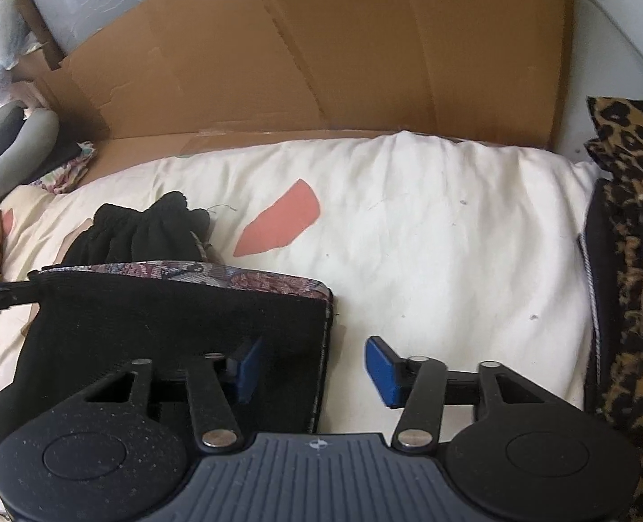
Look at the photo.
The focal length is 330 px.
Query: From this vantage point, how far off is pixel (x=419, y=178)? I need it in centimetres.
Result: About 24.2 centimetres
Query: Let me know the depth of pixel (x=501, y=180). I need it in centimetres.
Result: About 21.9 centimetres
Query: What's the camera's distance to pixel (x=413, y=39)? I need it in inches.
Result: About 8.4 inches
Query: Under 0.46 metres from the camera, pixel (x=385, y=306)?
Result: Yes
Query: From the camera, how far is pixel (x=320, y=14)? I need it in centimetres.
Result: About 22.3 centimetres
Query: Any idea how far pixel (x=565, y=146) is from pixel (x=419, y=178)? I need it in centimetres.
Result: About 15.5 centimetres
